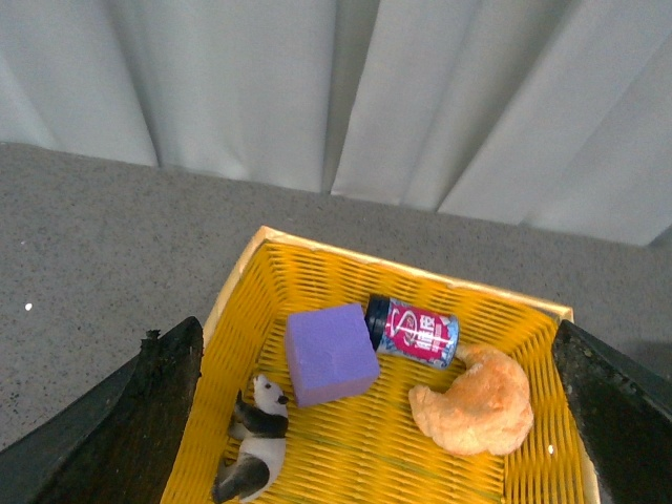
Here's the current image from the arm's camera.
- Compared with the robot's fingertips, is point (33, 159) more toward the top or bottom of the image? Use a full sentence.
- Point (33, 159) is nearer the top of the image than the robot's fingertips.
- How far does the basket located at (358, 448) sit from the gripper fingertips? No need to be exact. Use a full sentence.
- The Euclidean distance from the gripper fingertips to the basket located at (358, 448) is 10 inches.
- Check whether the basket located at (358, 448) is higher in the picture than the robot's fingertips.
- No.
